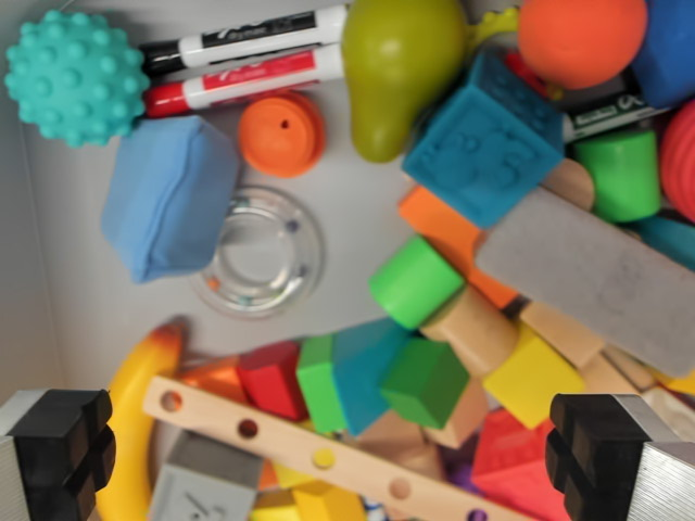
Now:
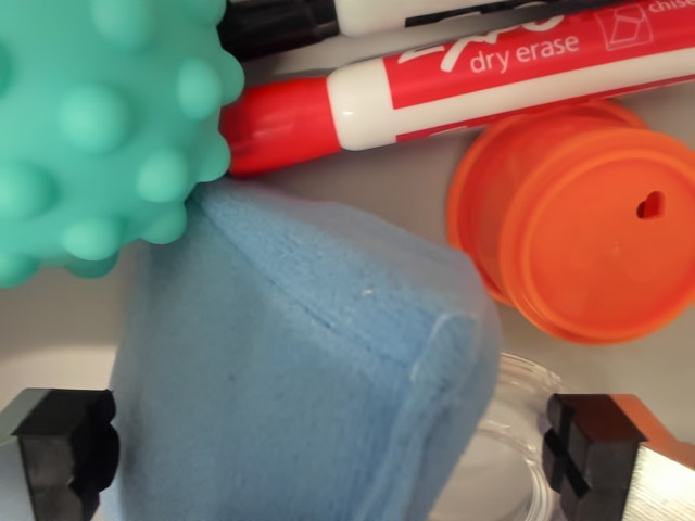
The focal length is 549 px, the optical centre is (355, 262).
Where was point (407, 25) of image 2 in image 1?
[210, 64]
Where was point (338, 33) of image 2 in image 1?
[185, 67]
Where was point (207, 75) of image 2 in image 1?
[134, 80]
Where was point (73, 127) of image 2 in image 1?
[95, 93]
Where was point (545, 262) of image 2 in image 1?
[251, 143]
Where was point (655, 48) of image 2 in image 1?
[291, 72]
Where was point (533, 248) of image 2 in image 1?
[247, 138]
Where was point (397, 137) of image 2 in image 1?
[210, 104]
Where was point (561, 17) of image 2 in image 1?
[261, 62]
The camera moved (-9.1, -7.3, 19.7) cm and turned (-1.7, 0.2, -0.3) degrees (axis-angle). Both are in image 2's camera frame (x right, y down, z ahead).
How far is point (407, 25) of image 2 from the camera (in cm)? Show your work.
Same point in image 1: (210, 64)
Lens distortion: small
With the camera's turn undone = (210, 64) rotated by (1.7, -0.2, 0.3) degrees = (207, 44)
Parallax in x = 207 - 407 = -200 px
Pixels from centre = 207 - 355 = -148 px
Depth = (focal length × move right - pixels from centre × move ahead) / parallax = (549 × (-9.1) - (-148) × 19.7) / (-200) = (-4995.9 - (-2915.6)) / (-200) = -2080.3 / (-200) = 10.4 cm
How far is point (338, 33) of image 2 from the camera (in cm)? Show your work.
Same point in image 1: (185, 67)
Lens distortion: small
With the camera's turn undone = (185, 67) rotated by (1.7, -0.2, 0.3) degrees = (182, 47)
Parallax in x = 182 - 338 = -156 px
Pixels from centre = 182 - 355 = -173 px
Depth = (focal length × move right - pixels from centre × move ahead) / parallax = (549 × (-9.1) - (-173) × 19.7) / (-156) = (-4995.9 - (-3408.1)) / (-156) = -1587.8 / (-156) = 10.2 cm
